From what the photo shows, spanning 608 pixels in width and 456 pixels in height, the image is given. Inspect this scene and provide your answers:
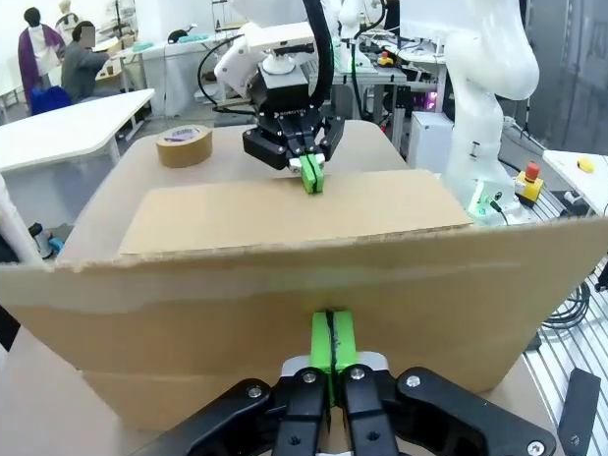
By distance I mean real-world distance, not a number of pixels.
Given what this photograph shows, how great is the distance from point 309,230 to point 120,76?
11.704ft

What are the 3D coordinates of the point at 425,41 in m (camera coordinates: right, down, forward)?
(0.800, -1.239, 2.033)

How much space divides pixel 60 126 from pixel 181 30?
2.128 metres

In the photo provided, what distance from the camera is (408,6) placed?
1919 mm

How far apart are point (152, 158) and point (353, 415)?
73.4cm

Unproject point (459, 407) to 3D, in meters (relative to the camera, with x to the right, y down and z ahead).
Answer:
(0.043, 0.049, 0.082)

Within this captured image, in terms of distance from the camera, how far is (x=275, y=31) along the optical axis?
37.7 centimetres

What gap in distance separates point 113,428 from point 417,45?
8.095ft

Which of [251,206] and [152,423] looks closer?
[152,423]

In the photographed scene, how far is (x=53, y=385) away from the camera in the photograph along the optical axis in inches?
11.16

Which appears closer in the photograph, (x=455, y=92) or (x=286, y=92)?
(x=286, y=92)

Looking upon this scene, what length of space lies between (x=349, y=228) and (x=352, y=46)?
2075mm

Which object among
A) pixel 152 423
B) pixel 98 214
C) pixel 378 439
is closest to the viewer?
pixel 378 439

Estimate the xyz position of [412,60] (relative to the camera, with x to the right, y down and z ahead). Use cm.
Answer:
(64.7, -101.6, 191.3)

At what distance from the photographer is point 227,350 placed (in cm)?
16.9

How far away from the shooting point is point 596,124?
2.197m

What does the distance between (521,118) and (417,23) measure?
2033 millimetres

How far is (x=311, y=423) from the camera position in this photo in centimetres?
8.4

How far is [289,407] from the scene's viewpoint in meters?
0.091

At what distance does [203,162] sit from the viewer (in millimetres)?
679

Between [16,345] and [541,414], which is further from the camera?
[16,345]

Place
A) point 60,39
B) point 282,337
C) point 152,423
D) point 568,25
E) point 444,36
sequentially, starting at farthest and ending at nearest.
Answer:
point 60,39 → point 568,25 → point 444,36 → point 152,423 → point 282,337

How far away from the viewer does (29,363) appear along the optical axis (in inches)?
11.83
